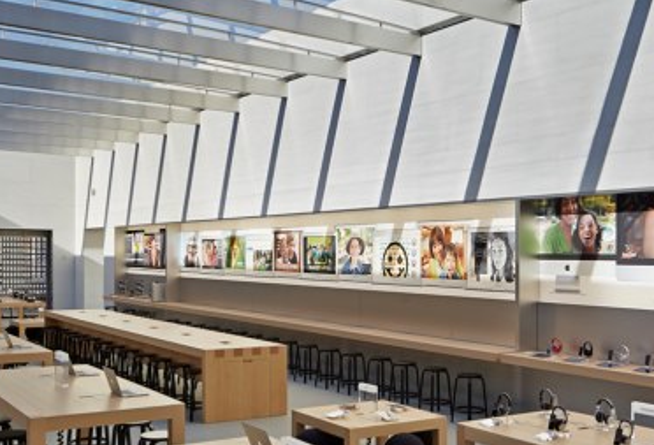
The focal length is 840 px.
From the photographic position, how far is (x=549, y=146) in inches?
318

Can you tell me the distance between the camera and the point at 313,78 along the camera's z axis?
12251 millimetres

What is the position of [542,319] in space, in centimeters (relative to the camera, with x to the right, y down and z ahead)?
(227, 102, 865)

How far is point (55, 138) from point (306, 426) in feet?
43.0

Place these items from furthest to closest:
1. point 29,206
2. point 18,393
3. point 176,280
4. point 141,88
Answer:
point 29,206 > point 176,280 > point 141,88 > point 18,393

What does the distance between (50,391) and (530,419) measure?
3.45 meters

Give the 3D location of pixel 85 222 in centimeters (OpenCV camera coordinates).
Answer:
(-623, 1, 2249)

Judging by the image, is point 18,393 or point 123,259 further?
point 123,259

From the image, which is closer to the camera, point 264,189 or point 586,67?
point 586,67

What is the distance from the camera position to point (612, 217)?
7.78 meters

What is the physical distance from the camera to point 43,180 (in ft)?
74.8

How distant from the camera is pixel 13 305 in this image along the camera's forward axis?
58.5 feet

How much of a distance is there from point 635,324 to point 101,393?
4692mm

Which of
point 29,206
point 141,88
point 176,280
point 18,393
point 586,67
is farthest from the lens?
point 29,206

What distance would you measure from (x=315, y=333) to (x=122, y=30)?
4.86m

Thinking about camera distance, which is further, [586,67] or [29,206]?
[29,206]

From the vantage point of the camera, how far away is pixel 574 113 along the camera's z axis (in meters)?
7.81

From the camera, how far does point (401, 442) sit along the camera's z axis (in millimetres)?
6250

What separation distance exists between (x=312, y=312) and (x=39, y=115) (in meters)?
6.32

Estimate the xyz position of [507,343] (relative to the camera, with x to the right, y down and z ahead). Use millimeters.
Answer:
(1991, 1339, 9089)

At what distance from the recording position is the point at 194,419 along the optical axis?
357 inches

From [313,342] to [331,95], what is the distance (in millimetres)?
3647

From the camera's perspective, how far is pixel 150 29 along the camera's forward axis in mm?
9859
